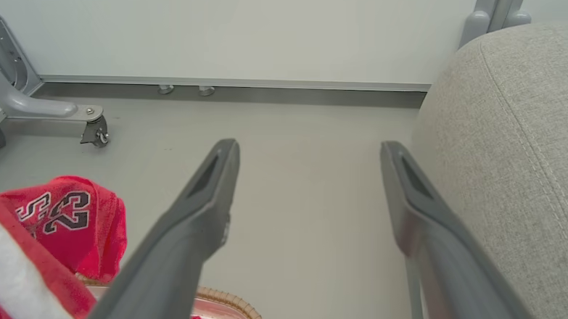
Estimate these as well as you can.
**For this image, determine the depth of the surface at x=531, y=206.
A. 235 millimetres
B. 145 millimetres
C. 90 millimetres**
A. 235 millimetres

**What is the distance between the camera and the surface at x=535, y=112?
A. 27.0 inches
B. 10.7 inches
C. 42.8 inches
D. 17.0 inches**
B. 10.7 inches

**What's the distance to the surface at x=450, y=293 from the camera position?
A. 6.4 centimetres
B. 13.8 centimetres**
A. 6.4 centimetres

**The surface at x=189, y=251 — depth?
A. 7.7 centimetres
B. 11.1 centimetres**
A. 7.7 centimetres

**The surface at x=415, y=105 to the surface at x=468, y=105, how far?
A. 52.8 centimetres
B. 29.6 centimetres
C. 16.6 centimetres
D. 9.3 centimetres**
A. 52.8 centimetres

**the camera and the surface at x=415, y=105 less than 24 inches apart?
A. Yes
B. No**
B. No

